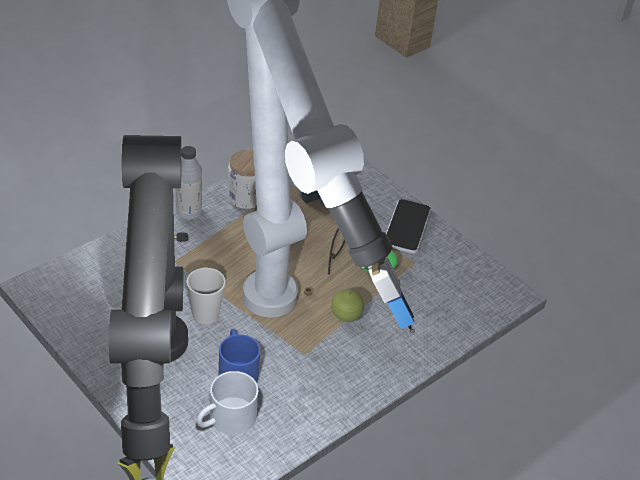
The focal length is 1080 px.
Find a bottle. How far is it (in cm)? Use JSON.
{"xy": [189, 186], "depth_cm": 228.3}
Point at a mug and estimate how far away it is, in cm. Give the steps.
Pixel: (239, 354)
Edges: (219, 351), (259, 358)
Apparent size = √((259 - 219)² + (358 - 351)²) = 41 px
Physical size ≈ 7.5 cm
Depth = focal length · physical size / apparent size = 1080 · 7.5 / 41 = 197.6 cm
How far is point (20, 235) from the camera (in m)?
3.43
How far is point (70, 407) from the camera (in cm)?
295.7
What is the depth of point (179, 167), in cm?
167.5
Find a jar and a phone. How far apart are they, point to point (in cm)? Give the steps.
Jar: at (242, 180), depth ≈ 232.4 cm
Phone: at (408, 225), depth ≈ 237.9 cm
Offset across the image ≈ 37.5 cm
Depth offset = 237.9 - 232.4 = 5.5 cm
Total distance = √(offset across the image² + depth offset²) = √(37.5² + 5.5²) = 37.9 cm
